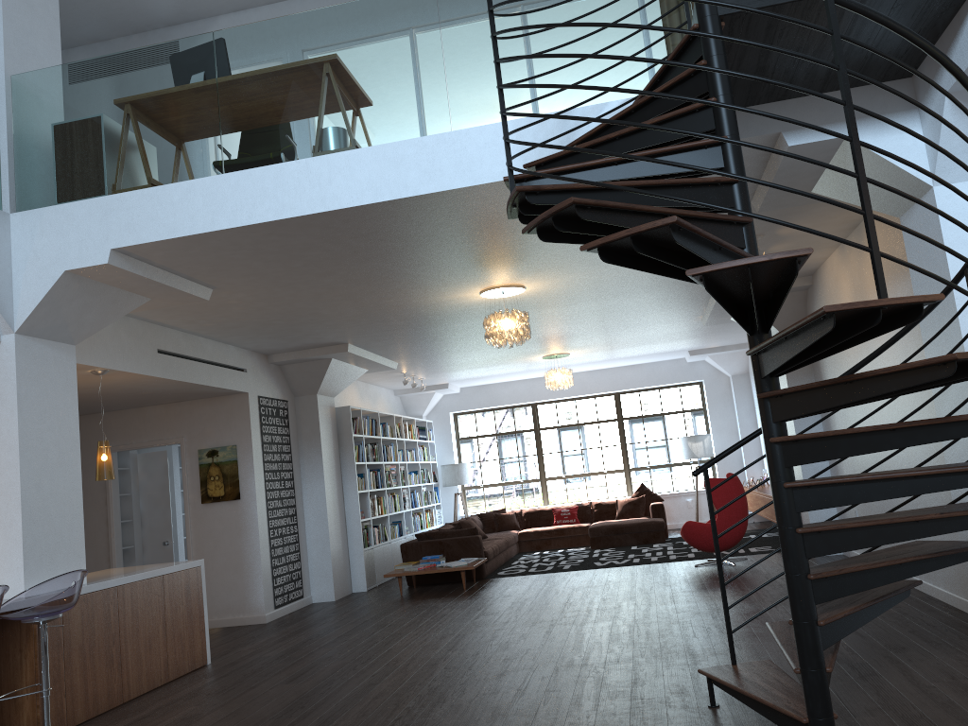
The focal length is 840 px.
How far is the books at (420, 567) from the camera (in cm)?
1017.7
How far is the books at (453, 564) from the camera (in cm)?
1010.0
